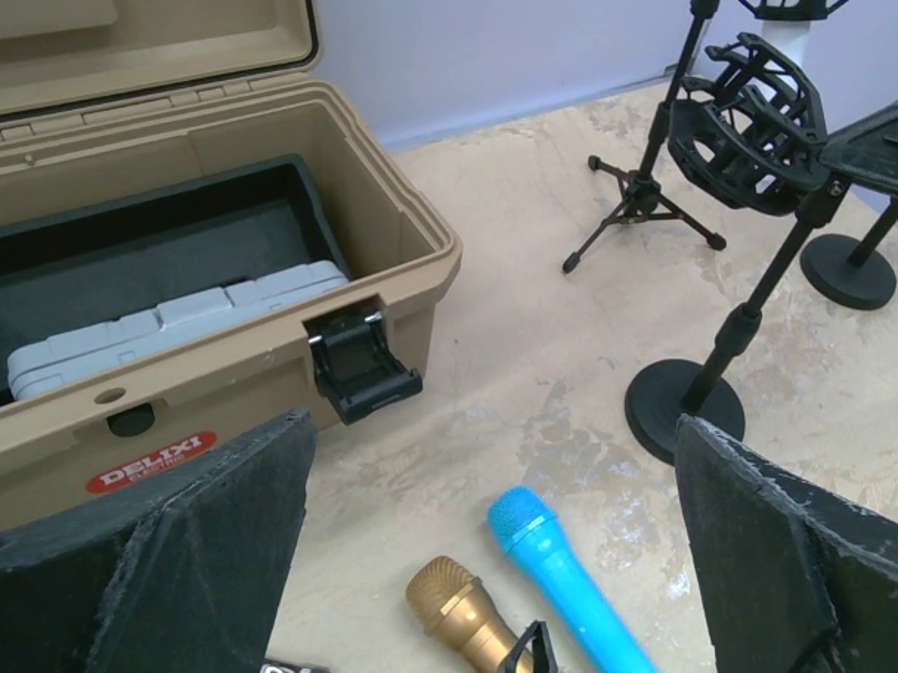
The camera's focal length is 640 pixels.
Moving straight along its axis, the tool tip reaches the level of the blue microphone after 4 inches.
